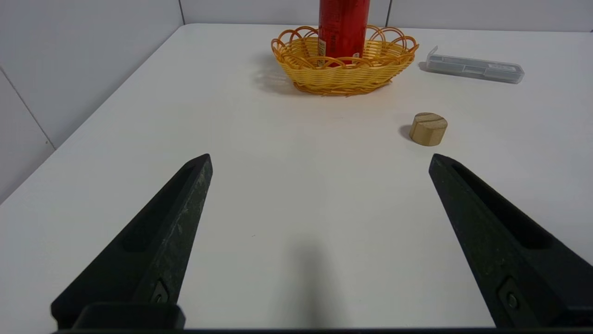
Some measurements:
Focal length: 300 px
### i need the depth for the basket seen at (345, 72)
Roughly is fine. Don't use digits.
Thirty-four centimetres

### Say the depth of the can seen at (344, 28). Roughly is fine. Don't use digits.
Thirty-five centimetres

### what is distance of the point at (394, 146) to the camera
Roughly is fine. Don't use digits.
Thirty centimetres

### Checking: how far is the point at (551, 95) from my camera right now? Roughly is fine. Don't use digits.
Thirty-eight centimetres

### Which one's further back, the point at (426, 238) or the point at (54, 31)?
The point at (54, 31)

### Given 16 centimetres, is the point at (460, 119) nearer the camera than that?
No

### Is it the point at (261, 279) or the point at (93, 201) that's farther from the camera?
The point at (93, 201)

